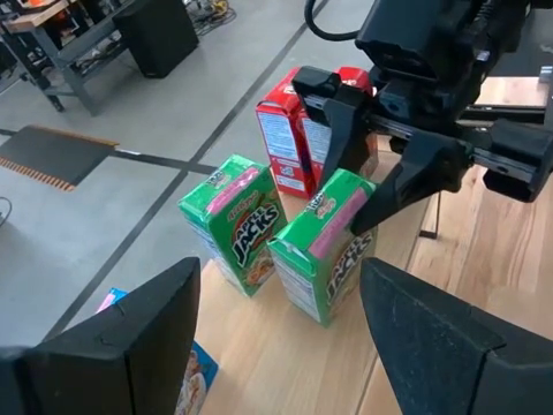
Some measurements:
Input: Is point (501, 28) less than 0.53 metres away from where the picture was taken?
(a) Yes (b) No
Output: a
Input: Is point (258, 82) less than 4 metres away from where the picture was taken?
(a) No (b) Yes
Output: b
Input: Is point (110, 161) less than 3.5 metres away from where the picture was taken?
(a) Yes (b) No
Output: a
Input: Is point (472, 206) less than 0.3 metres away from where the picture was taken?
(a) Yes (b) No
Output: b
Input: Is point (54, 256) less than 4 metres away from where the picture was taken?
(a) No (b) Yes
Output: b
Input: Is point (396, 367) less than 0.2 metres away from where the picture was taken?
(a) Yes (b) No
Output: a
